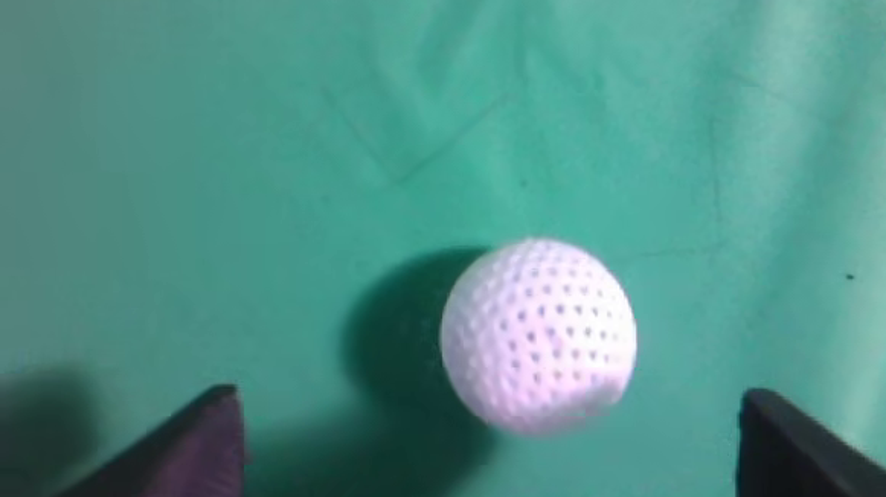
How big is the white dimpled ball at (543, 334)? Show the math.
Real span ~ 4.0 cm
Endpoints: (448, 373), (627, 301)
Span in pixels = sqrt((627 - 448)**2 + (373 - 301)**2) = 193 px
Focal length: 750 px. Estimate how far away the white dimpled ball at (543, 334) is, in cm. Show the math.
Depth = focal length * real span / span in pixels = 750 * 4.0 / 193 = 15.5 cm
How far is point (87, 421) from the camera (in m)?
0.19
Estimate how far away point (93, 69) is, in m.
0.18
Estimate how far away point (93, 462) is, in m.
0.19
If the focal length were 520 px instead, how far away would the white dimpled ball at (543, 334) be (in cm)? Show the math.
Depth = focal length * real span / span in pixels = 520 * 4.0 / 193 = 10.8 cm
